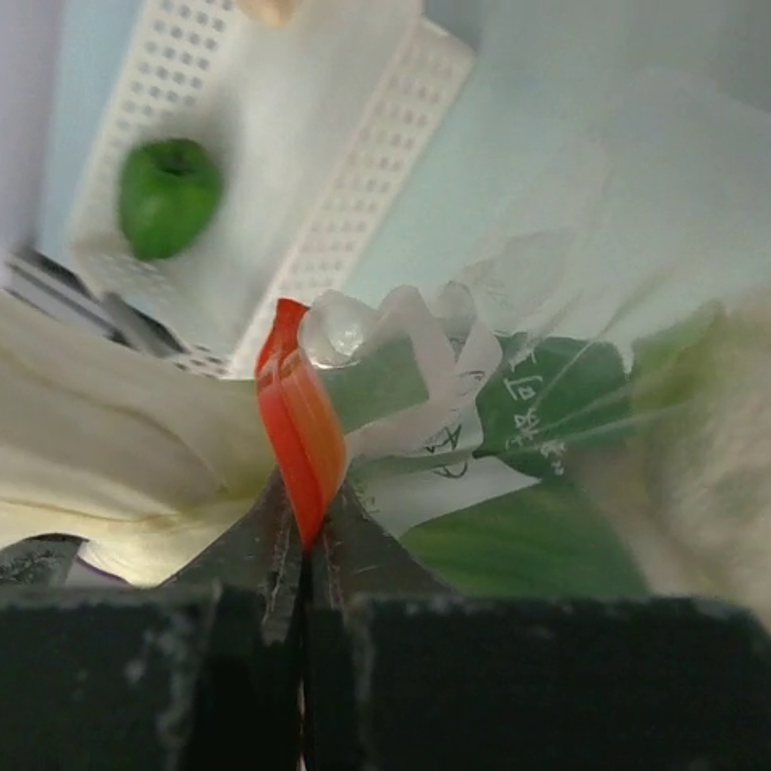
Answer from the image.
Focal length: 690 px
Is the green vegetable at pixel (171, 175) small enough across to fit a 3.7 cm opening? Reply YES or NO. NO.
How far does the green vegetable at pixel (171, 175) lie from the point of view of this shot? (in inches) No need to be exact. The depth is 20 in.
